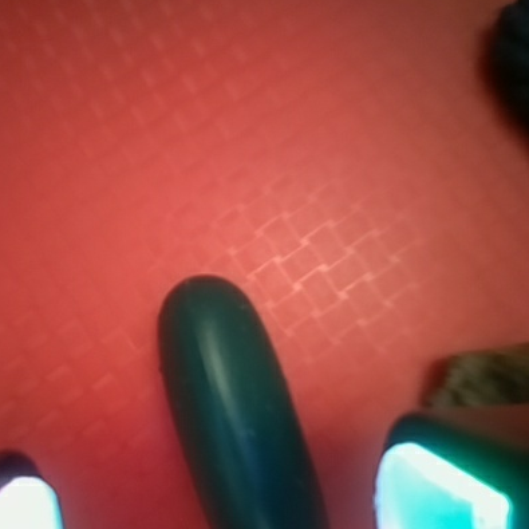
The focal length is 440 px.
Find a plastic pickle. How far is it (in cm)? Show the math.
Location: (241, 433)
Endpoints: (185, 454), (296, 418)
Size in the image = √((296 - 185)² + (454 - 418)²) = 117 px
Actual size ≈ 2.4 cm
Depth = focal length × actual size / size in the image = 440 × 2.4 / 117 = 9.0 cm
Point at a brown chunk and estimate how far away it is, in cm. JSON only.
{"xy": [512, 372], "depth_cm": 9.0}
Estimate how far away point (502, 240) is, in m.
0.111
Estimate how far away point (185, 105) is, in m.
0.115
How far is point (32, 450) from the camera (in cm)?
10.3
